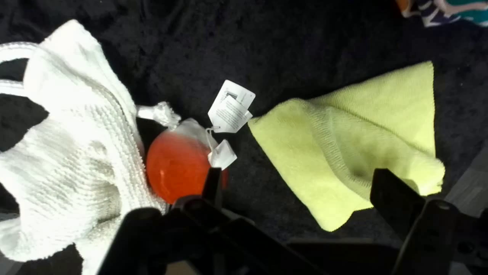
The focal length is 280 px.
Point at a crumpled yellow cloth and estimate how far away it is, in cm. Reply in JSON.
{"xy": [335, 145], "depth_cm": 22.1}
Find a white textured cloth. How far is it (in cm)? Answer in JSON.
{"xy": [76, 164], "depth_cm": 25.1}
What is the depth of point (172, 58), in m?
0.25
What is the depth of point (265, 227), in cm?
36.6
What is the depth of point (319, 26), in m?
0.23
